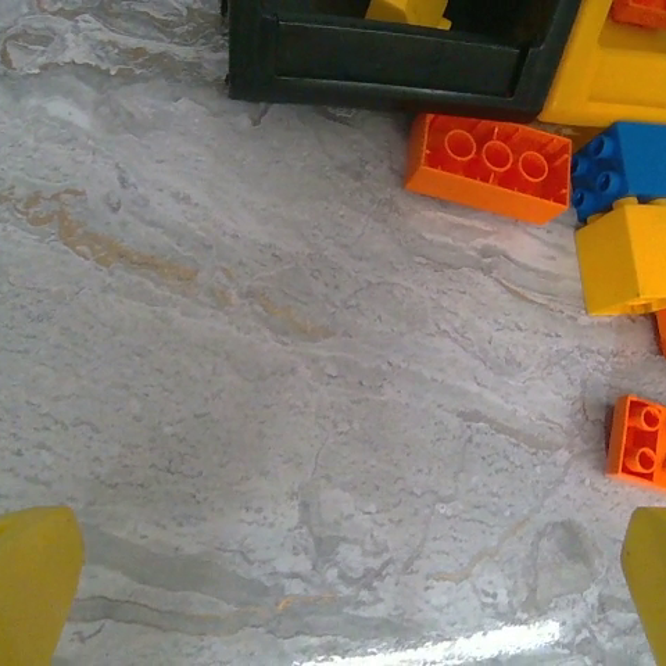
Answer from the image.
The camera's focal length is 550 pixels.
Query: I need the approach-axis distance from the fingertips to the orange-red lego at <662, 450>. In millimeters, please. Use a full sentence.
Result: Looking down the gripper's axis, the fingertips are behind the orange-red lego at <662, 450> by 103 mm.
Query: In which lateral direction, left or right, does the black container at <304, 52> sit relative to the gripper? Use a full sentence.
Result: The black container at <304, 52> lies to the gripper's left.
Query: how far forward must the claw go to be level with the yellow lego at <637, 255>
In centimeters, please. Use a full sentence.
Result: The forward offset of the yellow lego at <637, 255> from the gripper's fingertips along the gripper's pointing direction is 13.4 cm.
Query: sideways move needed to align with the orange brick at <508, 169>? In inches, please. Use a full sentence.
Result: The left-right offset of the orange brick at <508, 169> with respect to the end effector is 2.5 in to the right.
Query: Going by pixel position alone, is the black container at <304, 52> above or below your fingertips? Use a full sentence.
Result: In the frame, the black container at <304, 52> is above the fingertips.
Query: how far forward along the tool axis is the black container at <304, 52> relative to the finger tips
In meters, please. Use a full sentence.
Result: The remaining forward travel before the fingers are even with the black container at <304, 52> is 0.135 m.
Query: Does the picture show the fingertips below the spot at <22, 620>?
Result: No.
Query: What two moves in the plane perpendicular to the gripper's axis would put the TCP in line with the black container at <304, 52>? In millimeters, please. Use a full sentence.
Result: The sideways and vertical offset from the gripper's axis to the black container at <304, 52> is 16 mm to the left and 79 mm up.
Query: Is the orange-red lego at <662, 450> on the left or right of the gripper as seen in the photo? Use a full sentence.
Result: To reach the orange-red lego at <662, 450>, the hand has to go right.
